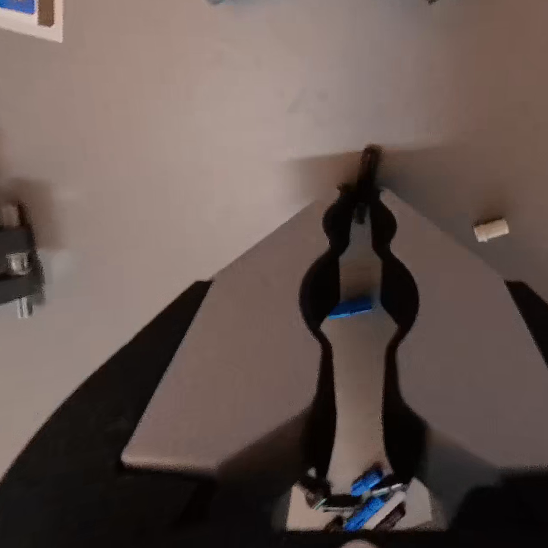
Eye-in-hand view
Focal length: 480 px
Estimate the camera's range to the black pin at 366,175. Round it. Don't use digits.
Fourteen centimetres.

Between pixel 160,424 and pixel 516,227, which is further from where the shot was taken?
Pixel 516,227.

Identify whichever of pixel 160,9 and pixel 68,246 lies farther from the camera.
Pixel 68,246.

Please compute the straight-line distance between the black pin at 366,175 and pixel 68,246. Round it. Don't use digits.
Ten centimetres.

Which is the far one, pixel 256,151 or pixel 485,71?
Pixel 256,151.

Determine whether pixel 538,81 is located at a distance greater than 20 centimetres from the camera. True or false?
False.

